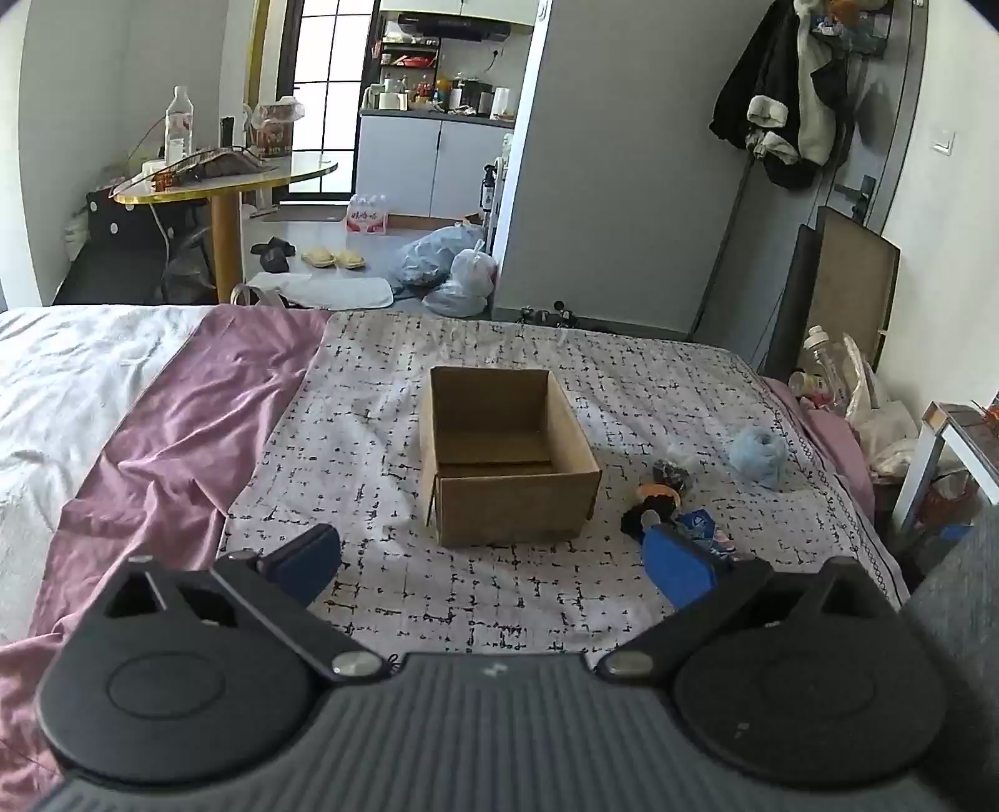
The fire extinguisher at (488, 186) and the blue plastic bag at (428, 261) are 17.0 inches apart.
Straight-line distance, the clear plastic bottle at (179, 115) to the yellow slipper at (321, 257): 58.2 inches.
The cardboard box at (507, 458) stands 4.2 inches high.
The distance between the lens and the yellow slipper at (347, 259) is 86.0 inches.
